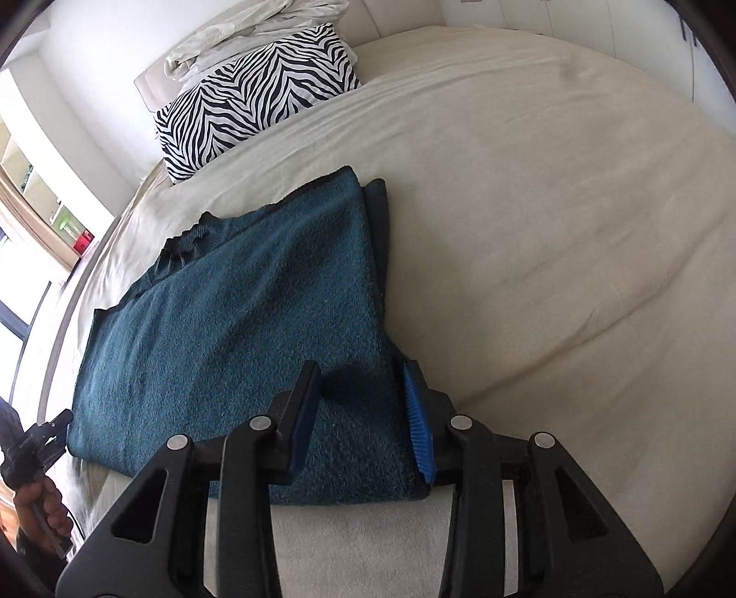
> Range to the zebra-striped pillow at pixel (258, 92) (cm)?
51.8 centimetres
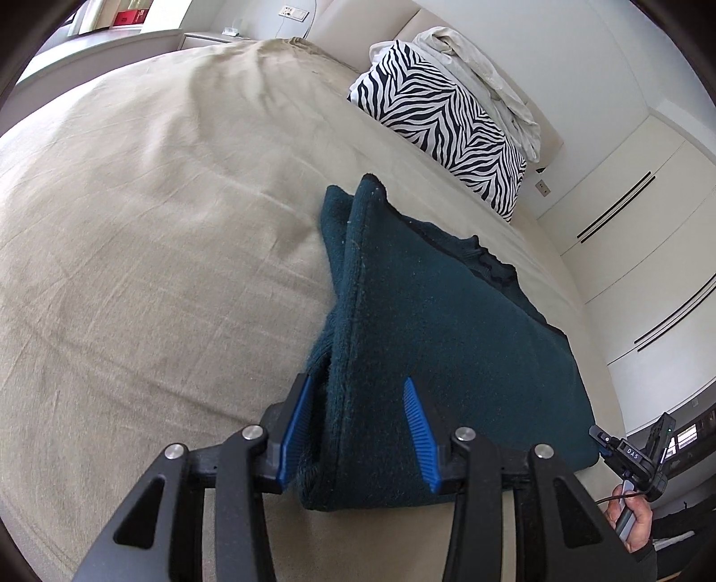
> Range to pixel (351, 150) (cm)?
31.7 centimetres
